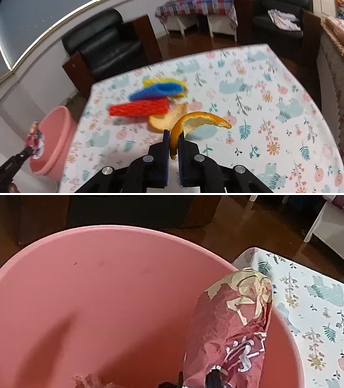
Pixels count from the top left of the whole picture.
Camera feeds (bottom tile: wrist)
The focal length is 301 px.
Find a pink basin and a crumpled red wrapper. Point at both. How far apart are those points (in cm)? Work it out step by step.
Pink basin: at (105, 287), depth ≈ 27.8 cm
Crumpled red wrapper: at (233, 334), depth ≈ 13.0 cm
Offset in the image plane ≈ 10.9 cm
Depth offset = 27.8 - 13.0 = 14.8 cm
Distance = sqrt(offset in the image plane^2 + depth offset^2) = sqrt(10.9^2 + 14.8^2) = 18.4 cm
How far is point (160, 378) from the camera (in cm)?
36.3
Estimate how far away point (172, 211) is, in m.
1.244
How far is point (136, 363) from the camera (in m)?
0.361
